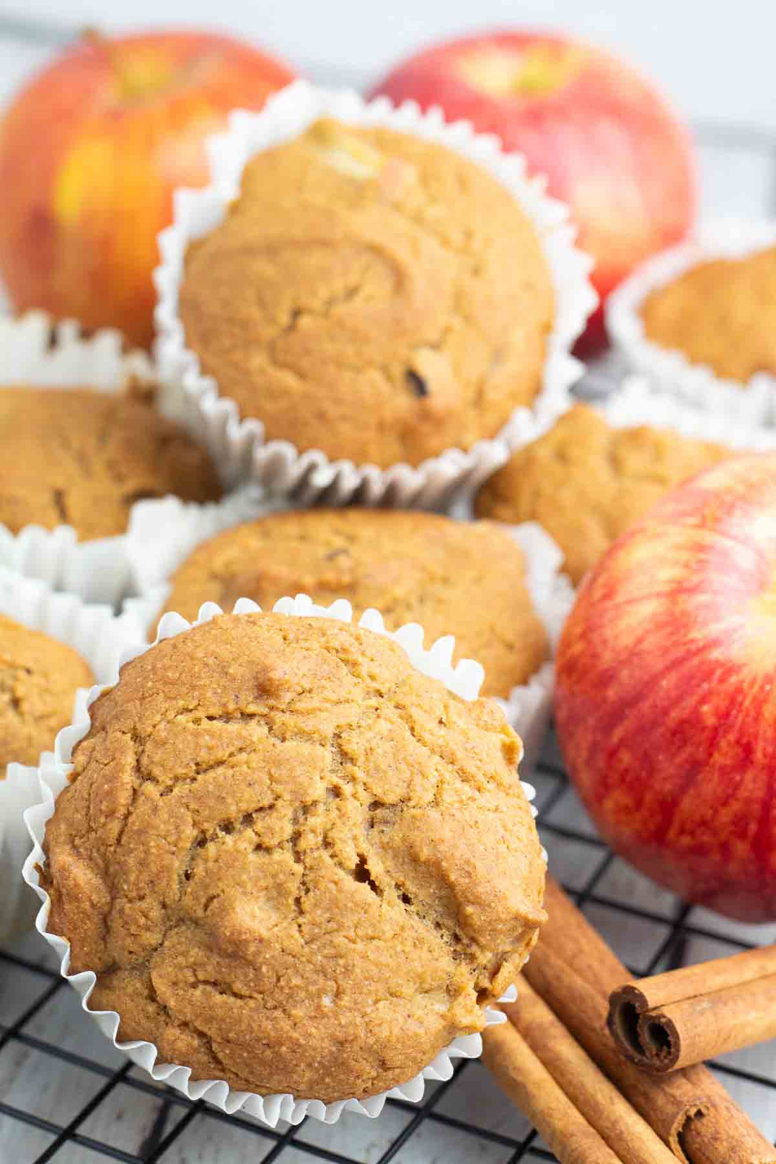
Q: So how far away from us is the white paper muffin liner at pixel (83,981) in this picture?
A. 422 mm
B. 275 mm
C. 179 mm
D. 650 mm
A: B
Q: Let me know the depth of the muffin at pixel (292,858).
A. 490 mm
B. 901 mm
C. 145 mm
D. 266 mm
A: D
Q: What distance is there between the red apple at pixel (571,136) and the spot at (202,72)?
A. 181 mm
B. 19 mm
C. 41 mm
D. 86 mm
A: D
Q: dist the white paper muffin liner at pixel (83,981) to the muffin at pixel (292,858)?
A. 7 mm
B. 72 mm
C. 16 mm
D. 34 mm
A: D
Q: What's the depth to the red apple at pixel (571,136)?
A. 477 mm
B. 1794 mm
C. 925 mm
D. 246 mm
A: A
